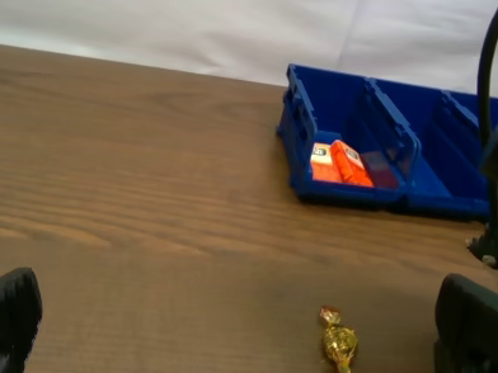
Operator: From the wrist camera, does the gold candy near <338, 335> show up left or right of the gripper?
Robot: Right
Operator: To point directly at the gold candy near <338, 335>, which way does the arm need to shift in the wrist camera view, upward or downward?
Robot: Down
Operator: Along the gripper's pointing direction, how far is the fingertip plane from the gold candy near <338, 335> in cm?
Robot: 11.8 cm
